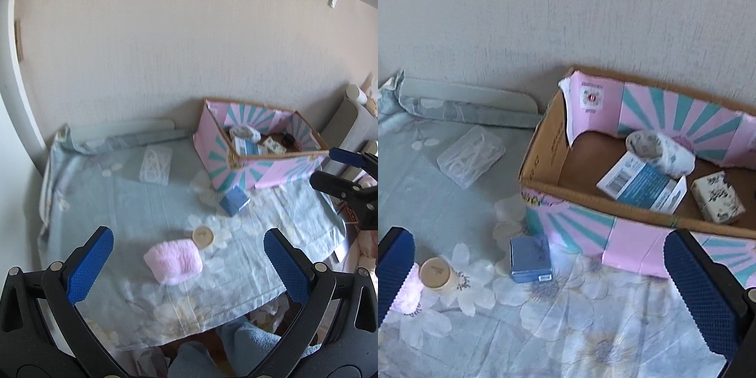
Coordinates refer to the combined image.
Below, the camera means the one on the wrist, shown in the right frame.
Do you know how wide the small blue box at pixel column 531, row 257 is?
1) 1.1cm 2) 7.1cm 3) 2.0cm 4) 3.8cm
4
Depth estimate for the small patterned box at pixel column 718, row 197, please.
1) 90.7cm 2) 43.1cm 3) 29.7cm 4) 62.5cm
3
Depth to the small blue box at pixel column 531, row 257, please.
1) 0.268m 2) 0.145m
1
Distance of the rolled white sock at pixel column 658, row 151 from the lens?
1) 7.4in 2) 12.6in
2
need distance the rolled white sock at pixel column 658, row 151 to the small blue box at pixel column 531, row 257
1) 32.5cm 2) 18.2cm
2
